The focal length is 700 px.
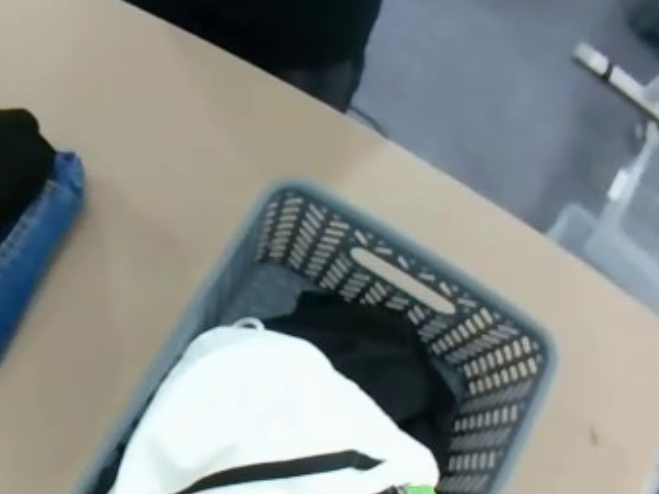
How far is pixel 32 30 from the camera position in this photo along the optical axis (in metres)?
0.59

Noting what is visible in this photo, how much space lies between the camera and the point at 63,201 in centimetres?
48.5

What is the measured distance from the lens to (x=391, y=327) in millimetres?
496

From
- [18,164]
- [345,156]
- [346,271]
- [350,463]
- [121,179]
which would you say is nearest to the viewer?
[350,463]

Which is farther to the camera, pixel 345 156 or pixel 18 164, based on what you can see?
pixel 345 156

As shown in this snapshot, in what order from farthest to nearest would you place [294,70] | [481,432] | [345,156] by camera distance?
1. [294,70]
2. [345,156]
3. [481,432]

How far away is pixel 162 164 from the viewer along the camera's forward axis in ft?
1.88

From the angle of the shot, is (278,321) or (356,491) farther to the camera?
(278,321)

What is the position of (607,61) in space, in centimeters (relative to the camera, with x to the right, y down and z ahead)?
(81.2, -54.7, 190.5)

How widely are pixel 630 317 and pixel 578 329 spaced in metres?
0.07

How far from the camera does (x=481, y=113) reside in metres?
1.77

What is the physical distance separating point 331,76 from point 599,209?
117.9 centimetres

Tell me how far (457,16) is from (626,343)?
4.761ft

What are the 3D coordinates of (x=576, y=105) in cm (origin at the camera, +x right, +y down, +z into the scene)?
(68.7, -39.7, 186.1)

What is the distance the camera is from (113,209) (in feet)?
1.81

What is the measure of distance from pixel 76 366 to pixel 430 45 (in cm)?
152.5

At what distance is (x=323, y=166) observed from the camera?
0.60m

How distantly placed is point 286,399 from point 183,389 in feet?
0.20

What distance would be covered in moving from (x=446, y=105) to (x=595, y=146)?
442 mm

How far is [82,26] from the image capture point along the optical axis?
606 millimetres

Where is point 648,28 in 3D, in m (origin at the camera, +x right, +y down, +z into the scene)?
(1.015, -0.702, 2.013)

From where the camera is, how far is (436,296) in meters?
0.49
